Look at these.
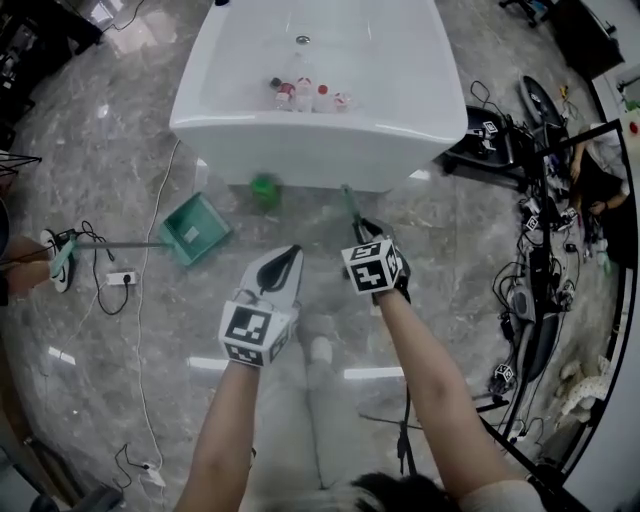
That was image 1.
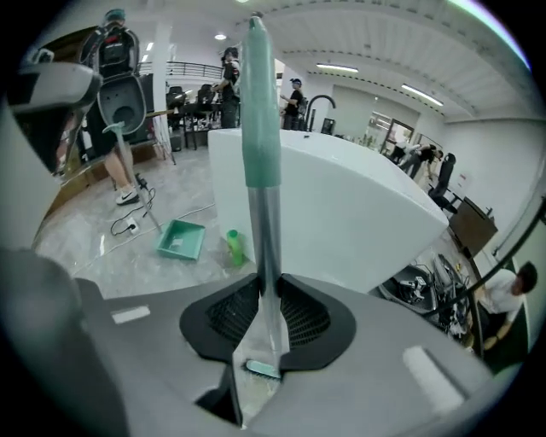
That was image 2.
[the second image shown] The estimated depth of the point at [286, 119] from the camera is 262 centimeters.
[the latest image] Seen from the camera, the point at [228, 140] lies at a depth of 33 centimeters.
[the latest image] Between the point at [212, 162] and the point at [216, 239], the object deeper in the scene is the point at [216, 239].
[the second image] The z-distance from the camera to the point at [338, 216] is 24 centimeters.
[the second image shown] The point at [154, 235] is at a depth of 65 centimeters.
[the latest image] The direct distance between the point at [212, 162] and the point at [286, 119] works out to 307 centimeters.
